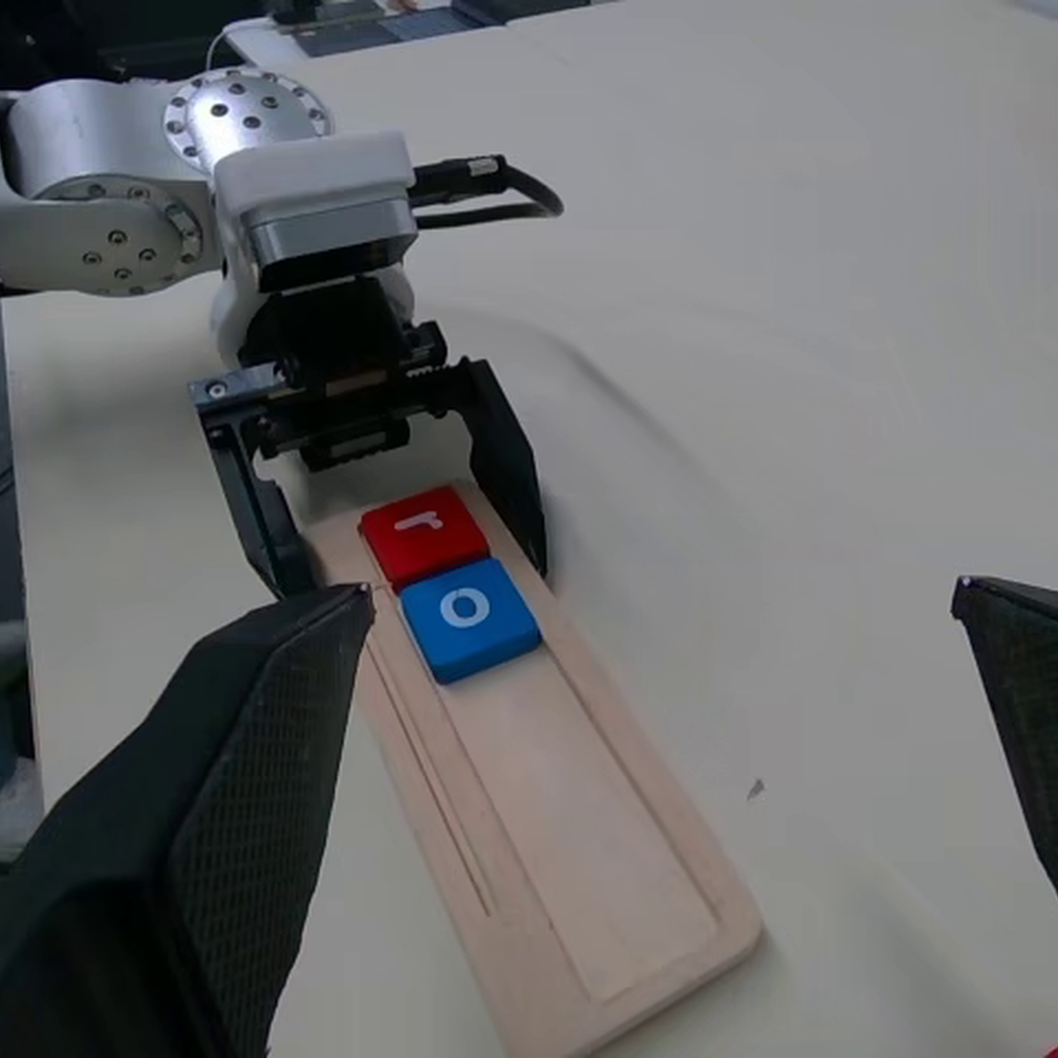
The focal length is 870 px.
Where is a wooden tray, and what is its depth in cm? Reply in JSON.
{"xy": [598, 902], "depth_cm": 20.1}
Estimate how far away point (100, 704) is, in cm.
24.5
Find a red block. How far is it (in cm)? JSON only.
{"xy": [426, 534], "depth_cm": 27.2}
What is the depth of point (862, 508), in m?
0.293
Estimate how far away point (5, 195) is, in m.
0.267
